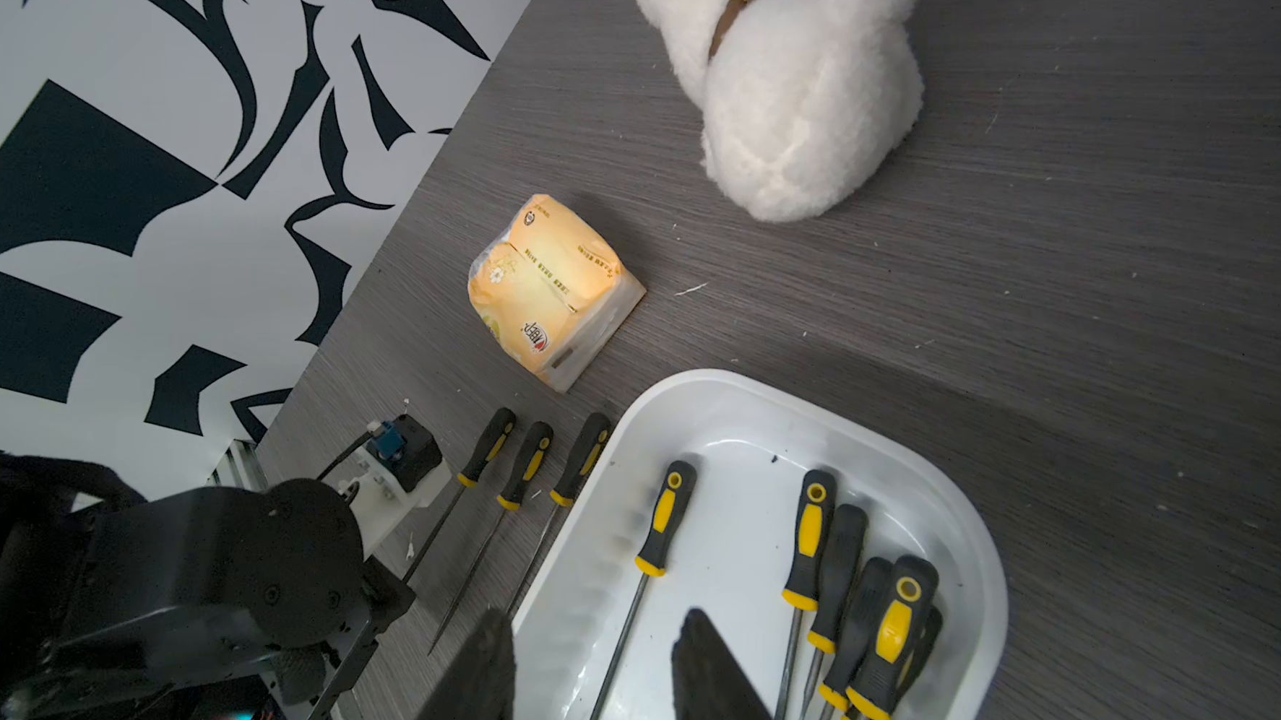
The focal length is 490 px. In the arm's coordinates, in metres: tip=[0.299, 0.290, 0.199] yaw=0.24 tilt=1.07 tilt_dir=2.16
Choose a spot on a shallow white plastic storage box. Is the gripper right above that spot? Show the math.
Shallow white plastic storage box: pixel (754, 435)
Going straight down, the gripper lands at: (801, 639)
Error right in the image ≈ -0.007 m
Error up in the image ≈ 0.092 m
Image right, in the arm's axes = (cos(yaw), sin(yaw)) = (cos(0.24), sin(0.24)) = (0.971, 0.238)
Image up, in the arm's axes = (-sin(yaw), cos(yaw)) = (-0.238, 0.971)
Move = error right · image right + error up · image up = -0.007 · (0.971, 0.238) + 0.092 · (-0.238, 0.971) = (-0.029, 0.088) m
New position = tip + move = (0.299, 0.290) + (-0.029, 0.088) = (0.270, 0.378) m
Length of the move = √((-0.029)² + 0.088²) = 0.093 m
Lined up (within 0.02 m)? 0.093 ≥ 0.02, so no
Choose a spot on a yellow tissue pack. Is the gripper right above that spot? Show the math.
Yellow tissue pack: pixel (552, 288)
Going straight down, the gripper lands at: (801, 639)
Error right in the image ≈ -0.127 m
Error up in the image ≈ 0.208 m
Image right, in the arm's axes = (cos(yaw), sin(yaw)) = (cos(0.24), sin(0.24)) = (0.971, 0.238)
Image up, in the arm's axes = (-sin(yaw), cos(yaw)) = (-0.238, 0.971)
Move = error right · image right + error up · image up = -0.127 · (0.971, 0.238) + 0.208 · (-0.238, 0.971) = (-0.173, 0.172) m
New position = tip + move = (0.299, 0.290) + (-0.173, 0.172) = (0.126, 0.462) m
Length of the move = √((-0.173)² + 0.172²) = 0.244 m
Lined up (within 0.02 m)? 0.244 ≥ 0.02, so no
